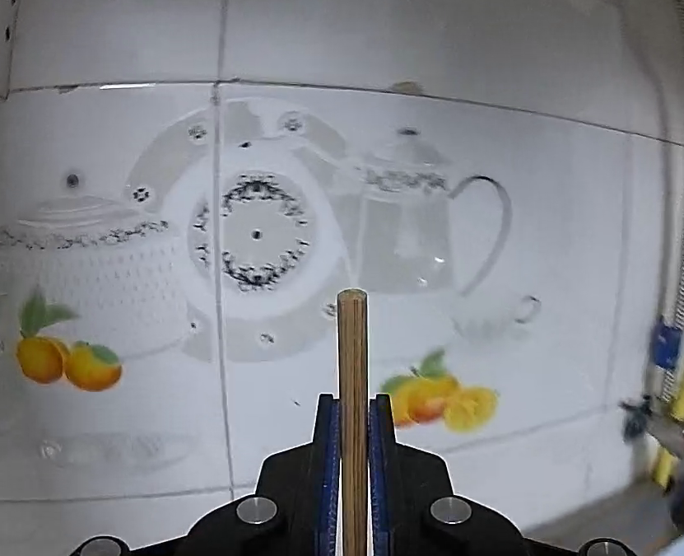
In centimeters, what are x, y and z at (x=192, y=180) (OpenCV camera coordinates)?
(-8.3, -5.3, 26.8)

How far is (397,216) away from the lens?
31.1 centimetres

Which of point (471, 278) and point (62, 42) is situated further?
point (471, 278)

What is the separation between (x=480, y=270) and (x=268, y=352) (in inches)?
5.98

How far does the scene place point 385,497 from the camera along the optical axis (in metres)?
0.084

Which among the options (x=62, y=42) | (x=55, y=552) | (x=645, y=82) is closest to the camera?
(x=62, y=42)

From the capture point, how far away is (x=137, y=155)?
0.255 metres

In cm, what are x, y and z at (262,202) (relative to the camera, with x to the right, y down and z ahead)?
(-4.5, -4.3, 28.3)

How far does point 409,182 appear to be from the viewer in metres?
0.310

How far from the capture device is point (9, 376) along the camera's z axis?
24.8cm

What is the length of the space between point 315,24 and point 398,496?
0.268 meters

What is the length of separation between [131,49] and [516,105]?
25.3cm

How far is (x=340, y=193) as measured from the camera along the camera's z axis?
0.297 metres

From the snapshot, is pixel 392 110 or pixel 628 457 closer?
pixel 392 110

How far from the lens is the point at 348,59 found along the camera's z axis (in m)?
0.284

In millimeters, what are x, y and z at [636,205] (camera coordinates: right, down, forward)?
(254, -63, 383)

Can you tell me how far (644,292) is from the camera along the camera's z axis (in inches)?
15.95

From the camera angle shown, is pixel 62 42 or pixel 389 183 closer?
pixel 62 42

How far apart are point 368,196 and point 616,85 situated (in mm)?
244

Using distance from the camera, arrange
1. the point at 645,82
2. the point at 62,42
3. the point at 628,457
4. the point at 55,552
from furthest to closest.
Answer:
the point at 628,457 → the point at 645,82 → the point at 55,552 → the point at 62,42

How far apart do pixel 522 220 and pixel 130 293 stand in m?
0.262

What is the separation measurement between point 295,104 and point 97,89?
113 mm

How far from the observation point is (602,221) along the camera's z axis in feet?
1.218
